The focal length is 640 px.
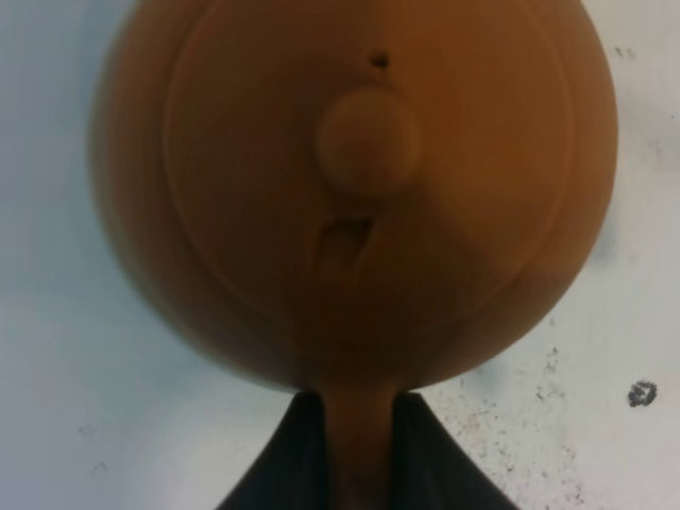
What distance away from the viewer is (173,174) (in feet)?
0.35

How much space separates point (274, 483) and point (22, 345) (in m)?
0.10

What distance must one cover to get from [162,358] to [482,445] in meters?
0.09

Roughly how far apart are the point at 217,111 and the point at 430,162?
0.116 feet

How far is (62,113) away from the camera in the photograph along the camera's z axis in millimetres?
156

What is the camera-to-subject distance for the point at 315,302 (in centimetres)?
10.6

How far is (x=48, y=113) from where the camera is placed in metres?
0.16

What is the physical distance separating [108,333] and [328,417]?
0.08m

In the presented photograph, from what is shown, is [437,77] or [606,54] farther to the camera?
[606,54]

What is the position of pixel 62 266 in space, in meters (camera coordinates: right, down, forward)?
(-0.070, 0.002, 0.160)

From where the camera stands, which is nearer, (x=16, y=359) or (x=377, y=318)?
(x=377, y=318)

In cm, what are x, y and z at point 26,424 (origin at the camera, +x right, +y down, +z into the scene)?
(-8.0, 4.1, 16.3)

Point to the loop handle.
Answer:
(361, 452)

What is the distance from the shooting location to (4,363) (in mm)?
162

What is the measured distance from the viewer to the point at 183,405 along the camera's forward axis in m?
0.17

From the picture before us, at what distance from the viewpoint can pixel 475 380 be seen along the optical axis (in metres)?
0.17

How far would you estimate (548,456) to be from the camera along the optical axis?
172mm
